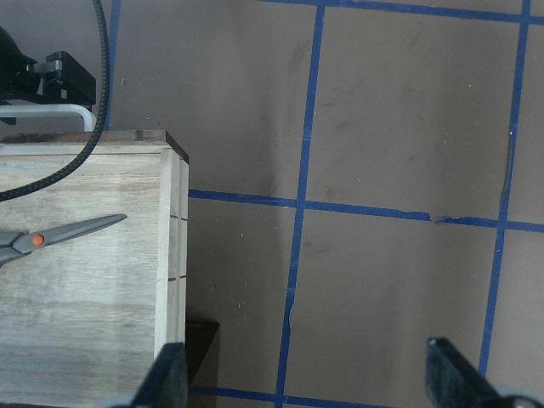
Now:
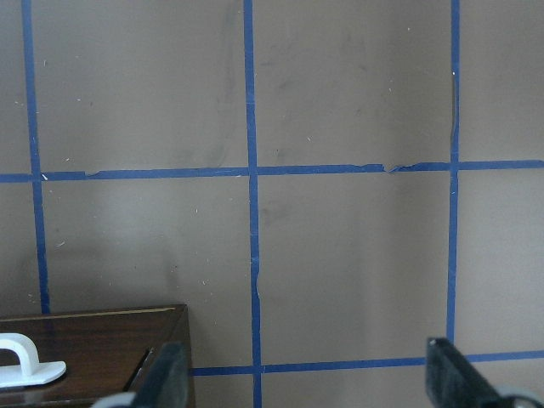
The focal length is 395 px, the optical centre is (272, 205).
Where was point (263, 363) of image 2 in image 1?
[285, 393]
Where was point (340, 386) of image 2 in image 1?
out of view
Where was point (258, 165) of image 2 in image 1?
[306, 199]
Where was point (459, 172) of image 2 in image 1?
[506, 231]
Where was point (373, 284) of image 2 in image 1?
[405, 331]
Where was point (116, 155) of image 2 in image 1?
hidden
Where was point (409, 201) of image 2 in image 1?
[451, 253]
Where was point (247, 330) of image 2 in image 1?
[275, 358]
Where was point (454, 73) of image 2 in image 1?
[511, 133]
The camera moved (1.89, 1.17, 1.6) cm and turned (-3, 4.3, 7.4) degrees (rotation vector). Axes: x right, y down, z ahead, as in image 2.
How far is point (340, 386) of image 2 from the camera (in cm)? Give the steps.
In image 1: out of view, so can't triangulate
Depth by eye ~ 48.7 cm
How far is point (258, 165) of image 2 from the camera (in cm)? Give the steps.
In image 1: (306, 199)
Lens distortion: small
With the camera's turn undone = (306, 199) rotated by (3, -4.3, -7.4) degrees = (274, 176)
Shift in x = 274 - 258 = 16 px
Pixels from centre = 274 - 272 = 2 px
Depth = (focal length * move right - pixels from centre * move ahead) / shift = (395 * 1.89 - 2 * 1.6) / 16 = (746.55 - 3.2) / 16 = 743.35 / 16 = 46.5 cm
